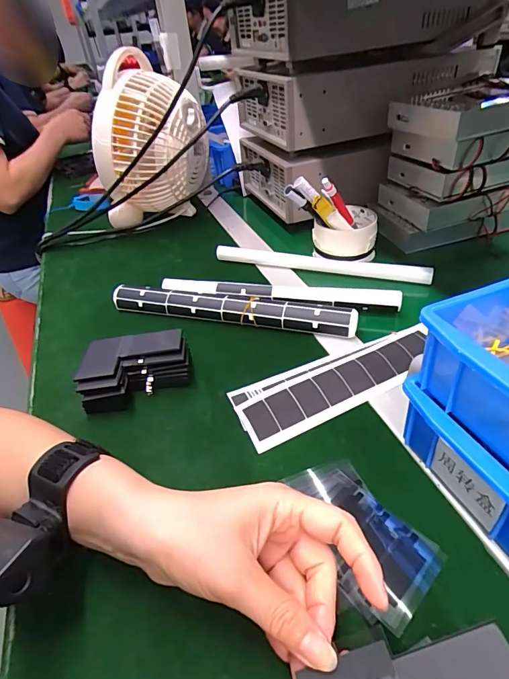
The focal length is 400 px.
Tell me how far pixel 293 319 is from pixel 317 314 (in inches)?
1.01

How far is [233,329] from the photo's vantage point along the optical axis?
0.468 meters

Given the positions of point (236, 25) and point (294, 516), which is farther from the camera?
point (236, 25)

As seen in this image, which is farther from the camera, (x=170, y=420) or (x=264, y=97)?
(x=264, y=97)

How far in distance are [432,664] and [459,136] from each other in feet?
1.673

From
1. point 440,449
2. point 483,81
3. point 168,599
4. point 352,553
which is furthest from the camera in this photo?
point 483,81

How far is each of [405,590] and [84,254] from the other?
612 millimetres

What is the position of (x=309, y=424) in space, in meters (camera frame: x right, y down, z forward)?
(0.047, 0.074, 0.346)

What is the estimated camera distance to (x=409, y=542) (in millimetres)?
266

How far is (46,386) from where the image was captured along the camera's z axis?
40.6 centimetres

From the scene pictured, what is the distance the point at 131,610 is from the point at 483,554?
8.88 inches

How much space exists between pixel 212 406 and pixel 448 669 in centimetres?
24.9

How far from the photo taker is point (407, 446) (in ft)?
1.047

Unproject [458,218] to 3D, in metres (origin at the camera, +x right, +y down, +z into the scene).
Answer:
(0.280, -0.166, 0.548)

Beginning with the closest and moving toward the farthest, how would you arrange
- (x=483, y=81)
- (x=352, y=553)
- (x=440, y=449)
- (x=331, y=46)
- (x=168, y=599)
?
(x=352, y=553), (x=168, y=599), (x=440, y=449), (x=331, y=46), (x=483, y=81)

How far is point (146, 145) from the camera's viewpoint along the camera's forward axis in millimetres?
591

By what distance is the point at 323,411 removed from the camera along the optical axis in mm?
352

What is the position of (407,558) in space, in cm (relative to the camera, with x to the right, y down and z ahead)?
(10.0, 14.2, 26.0)

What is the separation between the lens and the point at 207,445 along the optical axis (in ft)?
1.119

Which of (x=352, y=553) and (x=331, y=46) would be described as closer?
(x=352, y=553)

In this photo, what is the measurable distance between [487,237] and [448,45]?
275 millimetres

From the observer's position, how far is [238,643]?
23.2cm

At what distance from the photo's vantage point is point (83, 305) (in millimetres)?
523
